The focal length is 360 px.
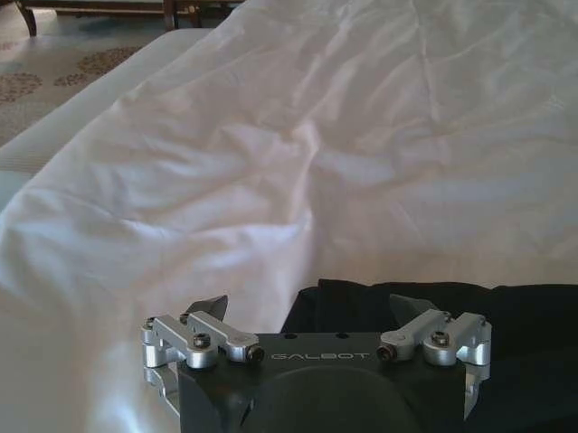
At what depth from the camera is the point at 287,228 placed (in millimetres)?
323

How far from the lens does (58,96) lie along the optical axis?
208.1 cm

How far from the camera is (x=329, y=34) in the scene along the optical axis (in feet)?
2.600

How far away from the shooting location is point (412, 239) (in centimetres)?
33.2

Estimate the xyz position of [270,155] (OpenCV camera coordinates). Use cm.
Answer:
(-2.3, -7.6, 44.0)

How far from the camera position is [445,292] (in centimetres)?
28.2

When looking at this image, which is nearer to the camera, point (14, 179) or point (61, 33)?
point (14, 179)

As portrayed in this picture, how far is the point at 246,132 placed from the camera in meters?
0.478

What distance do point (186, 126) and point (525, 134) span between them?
43.7cm

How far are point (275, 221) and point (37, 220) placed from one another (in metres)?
0.214

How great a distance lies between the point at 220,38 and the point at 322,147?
48.1cm

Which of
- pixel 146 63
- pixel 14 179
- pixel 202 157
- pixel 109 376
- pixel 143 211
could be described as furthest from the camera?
pixel 146 63

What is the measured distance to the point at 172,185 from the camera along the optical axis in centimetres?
39.4

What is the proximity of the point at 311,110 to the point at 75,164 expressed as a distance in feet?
1.048

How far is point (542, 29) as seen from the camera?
0.772 m

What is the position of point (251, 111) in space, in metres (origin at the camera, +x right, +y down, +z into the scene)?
(-0.055, -0.156, 0.531)

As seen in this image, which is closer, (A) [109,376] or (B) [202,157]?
(A) [109,376]

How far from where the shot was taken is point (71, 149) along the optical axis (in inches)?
15.43

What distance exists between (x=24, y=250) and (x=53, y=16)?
411.5cm

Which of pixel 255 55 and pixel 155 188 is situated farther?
pixel 255 55

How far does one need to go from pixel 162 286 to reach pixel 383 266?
192 mm

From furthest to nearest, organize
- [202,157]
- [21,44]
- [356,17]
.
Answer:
[21,44]
[356,17]
[202,157]

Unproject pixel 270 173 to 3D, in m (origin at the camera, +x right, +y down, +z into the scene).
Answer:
(-0.020, -0.048, 0.399)
